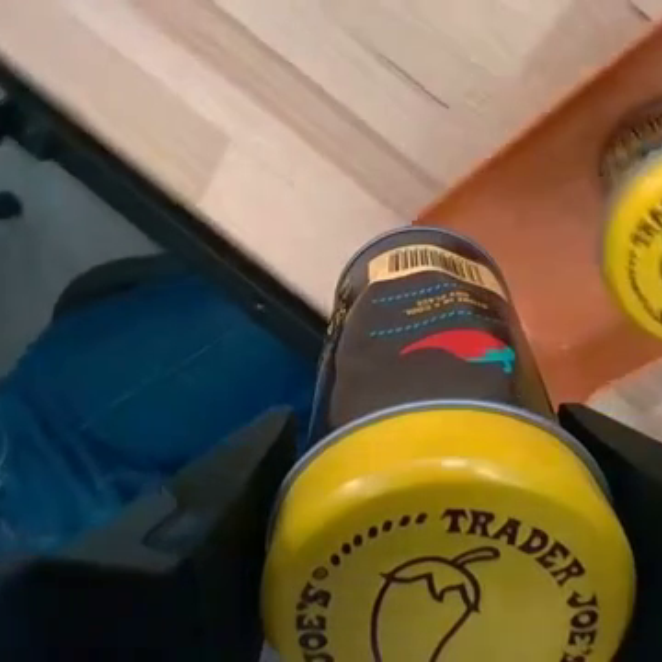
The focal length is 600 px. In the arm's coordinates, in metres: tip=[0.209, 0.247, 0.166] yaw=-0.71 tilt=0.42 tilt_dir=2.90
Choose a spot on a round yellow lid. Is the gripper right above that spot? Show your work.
Round yellow lid: at (449, 497)
Going straight down, the gripper lands at: (434, 431)
Gap right in the image ≈ 0.012 m
Gap up in the image ≈ 0.022 m (as if seen from straight overhead; perspective puts the point's pixel below the landing spot)
Image right, in the arm's axes = (cos(yaw), sin(yaw)) = (cos(-0.71), sin(-0.71)) = (0.758, -0.652)
Image up, in the arm's axes = (-sin(yaw), cos(yaw)) = (0.652, 0.758)
Move = gap right × image right + gap up × image up = 0.012 × (0.758, -0.652) + 0.022 × (0.652, 0.758) = (0.023, 0.009) m
Goal = tip + move = (0.209, 0.247) + (0.023, 0.009) = (0.232, 0.256) m
Distance to move = √(0.023² + 0.009²) = 0.025 m
Lined up (within 0.02 m)? 0.025 ≥ 0.02, so no
